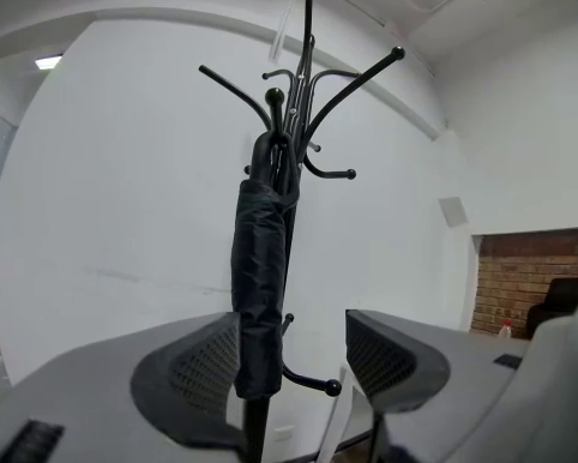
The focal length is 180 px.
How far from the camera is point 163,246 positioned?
1.585 ft

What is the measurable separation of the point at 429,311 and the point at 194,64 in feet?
6.015

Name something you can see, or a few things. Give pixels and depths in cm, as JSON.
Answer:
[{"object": "umbrella", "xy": [259, 271], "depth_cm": 19.5}]

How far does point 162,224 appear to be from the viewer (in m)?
0.485

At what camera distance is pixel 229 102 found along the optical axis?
0.580 metres

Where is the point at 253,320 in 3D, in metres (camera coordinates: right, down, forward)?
(-0.039, 0.098, 0.187)

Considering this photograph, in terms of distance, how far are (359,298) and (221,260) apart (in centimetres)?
57.6

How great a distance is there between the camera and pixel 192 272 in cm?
50.8

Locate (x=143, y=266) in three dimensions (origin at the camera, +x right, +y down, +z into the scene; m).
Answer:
(-0.433, 0.111, 0.456)

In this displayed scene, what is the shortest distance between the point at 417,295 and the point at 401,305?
16.9 cm

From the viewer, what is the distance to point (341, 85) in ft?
2.634

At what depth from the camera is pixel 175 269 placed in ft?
1.613

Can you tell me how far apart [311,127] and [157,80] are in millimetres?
712

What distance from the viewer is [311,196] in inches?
26.59

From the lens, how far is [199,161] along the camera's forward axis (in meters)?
0.536

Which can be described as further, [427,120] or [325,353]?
[427,120]

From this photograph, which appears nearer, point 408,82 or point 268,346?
point 268,346

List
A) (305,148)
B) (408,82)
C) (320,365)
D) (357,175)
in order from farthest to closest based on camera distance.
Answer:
(408,82) → (357,175) → (320,365) → (305,148)
